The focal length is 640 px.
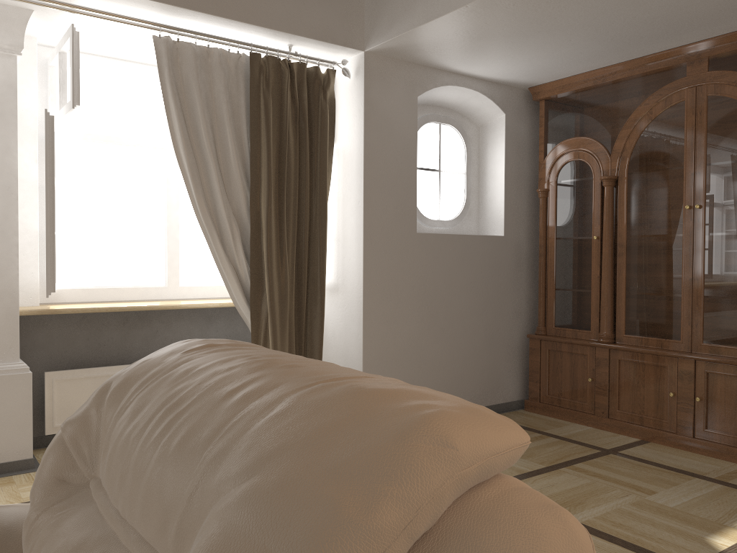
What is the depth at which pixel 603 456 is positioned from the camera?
11.5 ft

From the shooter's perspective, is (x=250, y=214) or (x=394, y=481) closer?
(x=394, y=481)

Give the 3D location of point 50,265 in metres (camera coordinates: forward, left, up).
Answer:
(3.12, 1.56, 0.05)

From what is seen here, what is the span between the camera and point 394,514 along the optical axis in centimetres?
67

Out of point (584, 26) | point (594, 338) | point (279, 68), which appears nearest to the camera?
point (584, 26)

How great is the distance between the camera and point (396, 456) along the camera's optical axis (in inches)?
28.0

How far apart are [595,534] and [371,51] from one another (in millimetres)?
2798

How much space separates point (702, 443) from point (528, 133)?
234 cm

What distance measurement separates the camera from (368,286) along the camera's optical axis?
3.83m

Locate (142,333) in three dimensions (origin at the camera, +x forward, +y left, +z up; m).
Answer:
(3.94, 1.40, -0.35)

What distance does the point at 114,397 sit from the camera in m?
1.22

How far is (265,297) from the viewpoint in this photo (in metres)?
3.53

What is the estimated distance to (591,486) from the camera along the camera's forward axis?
3.04m

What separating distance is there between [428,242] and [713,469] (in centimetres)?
202

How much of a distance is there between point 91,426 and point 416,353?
296cm

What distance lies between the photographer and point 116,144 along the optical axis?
155 inches

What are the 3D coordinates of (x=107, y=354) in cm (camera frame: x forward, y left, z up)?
(382, 156, -47)

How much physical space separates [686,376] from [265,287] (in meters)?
2.43

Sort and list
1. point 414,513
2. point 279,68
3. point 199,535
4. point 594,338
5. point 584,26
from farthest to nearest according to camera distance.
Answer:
point 594,338, point 279,68, point 584,26, point 199,535, point 414,513

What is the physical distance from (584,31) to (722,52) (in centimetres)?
78

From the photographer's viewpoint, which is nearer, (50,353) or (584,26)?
(584,26)

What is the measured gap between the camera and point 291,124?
365 cm
